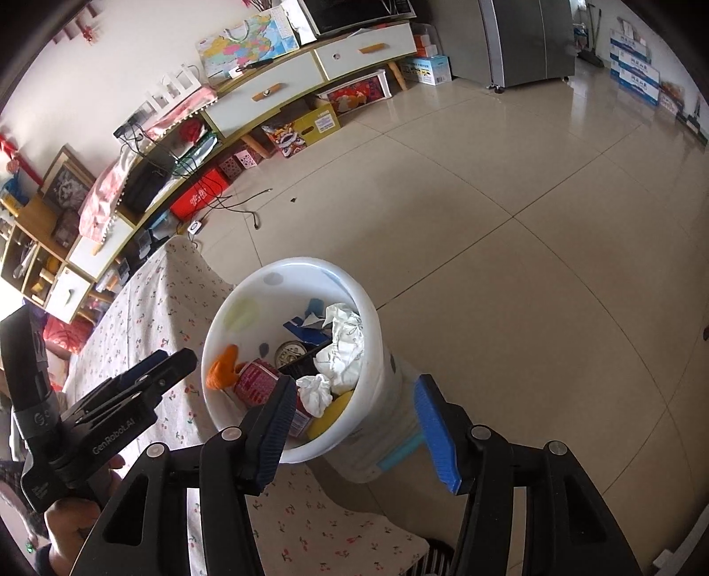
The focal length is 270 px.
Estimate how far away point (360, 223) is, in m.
0.673
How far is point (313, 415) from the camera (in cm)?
23.8
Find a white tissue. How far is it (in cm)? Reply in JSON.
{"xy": [313, 388], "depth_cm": 24.5}
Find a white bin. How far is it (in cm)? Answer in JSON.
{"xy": [377, 426], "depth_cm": 34.2}
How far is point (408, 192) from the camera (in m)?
0.673
